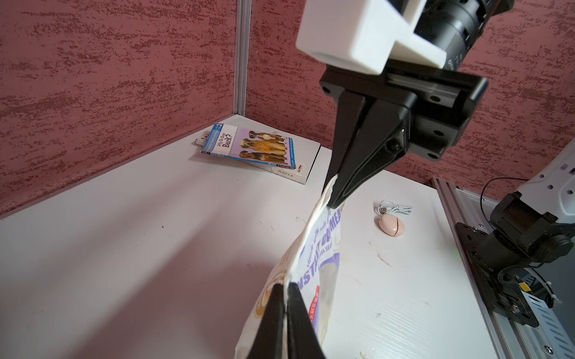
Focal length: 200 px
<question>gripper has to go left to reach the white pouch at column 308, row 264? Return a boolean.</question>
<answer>False</answer>
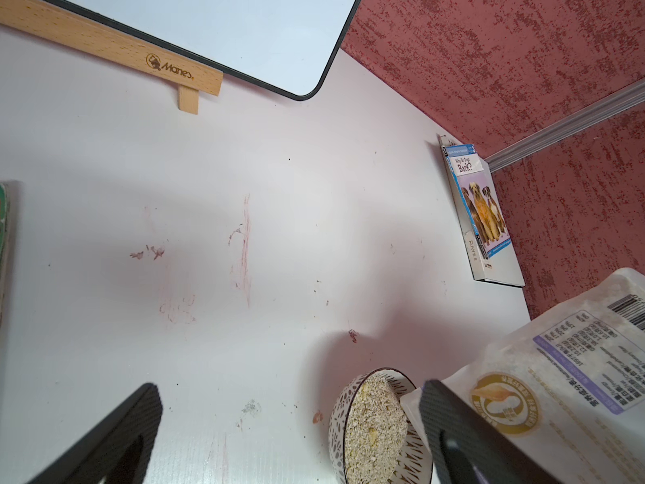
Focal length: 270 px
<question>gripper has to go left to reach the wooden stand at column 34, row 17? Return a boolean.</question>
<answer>True</answer>
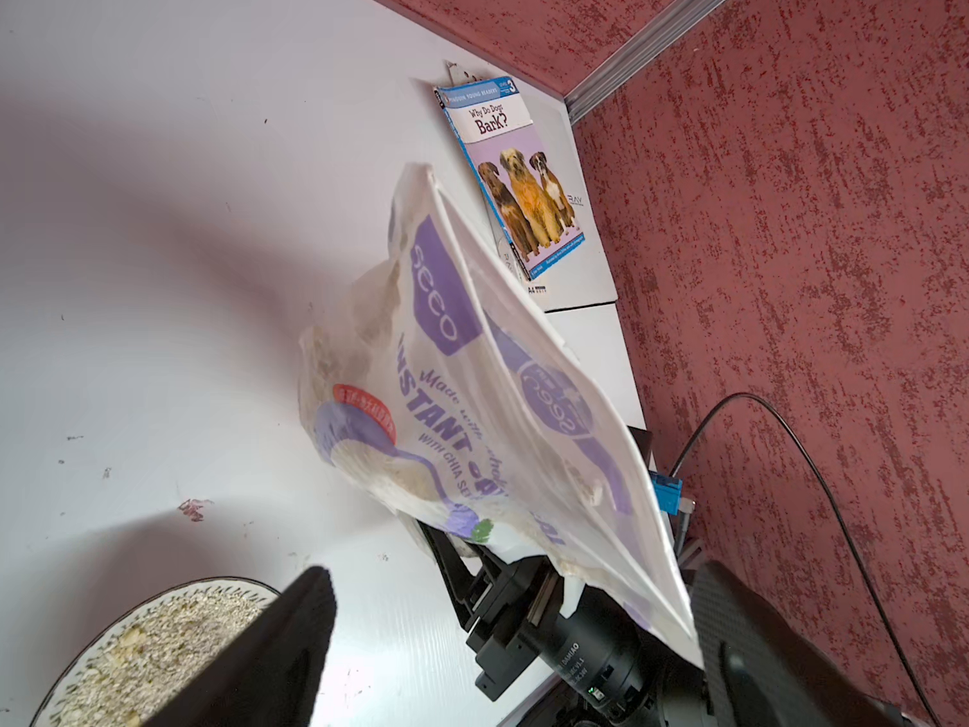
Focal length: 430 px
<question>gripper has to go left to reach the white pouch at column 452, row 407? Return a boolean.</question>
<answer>True</answer>
